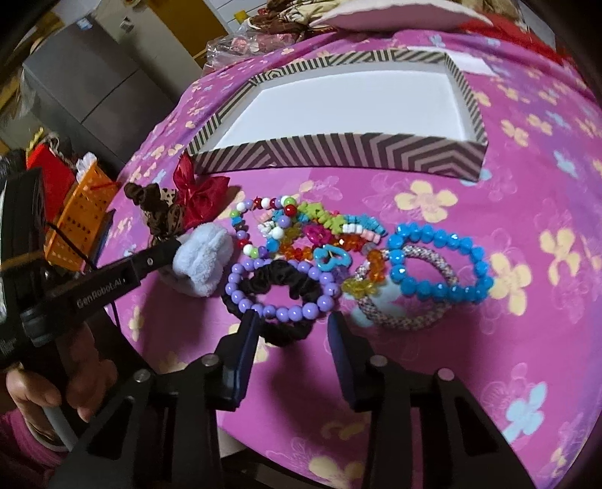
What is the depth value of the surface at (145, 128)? 41.5 in.
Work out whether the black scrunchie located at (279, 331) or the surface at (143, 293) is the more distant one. The surface at (143, 293).
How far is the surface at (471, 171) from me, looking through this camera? 4.7 in.
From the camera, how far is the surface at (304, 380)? 4.9 in.
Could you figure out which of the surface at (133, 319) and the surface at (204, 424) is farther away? The surface at (133, 319).
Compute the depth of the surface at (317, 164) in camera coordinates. 7.5 in.
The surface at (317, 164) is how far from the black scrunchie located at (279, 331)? 5.6 in.
